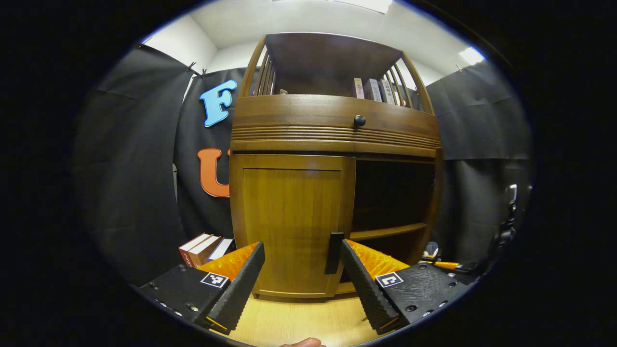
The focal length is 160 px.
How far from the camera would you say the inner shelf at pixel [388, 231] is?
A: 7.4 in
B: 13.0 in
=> B
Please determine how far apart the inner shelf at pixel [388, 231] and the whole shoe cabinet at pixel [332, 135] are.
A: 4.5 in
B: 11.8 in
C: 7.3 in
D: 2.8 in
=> B
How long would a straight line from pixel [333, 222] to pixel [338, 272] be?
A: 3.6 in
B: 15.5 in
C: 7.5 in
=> C
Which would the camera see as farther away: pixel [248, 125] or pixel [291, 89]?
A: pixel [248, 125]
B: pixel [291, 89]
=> B
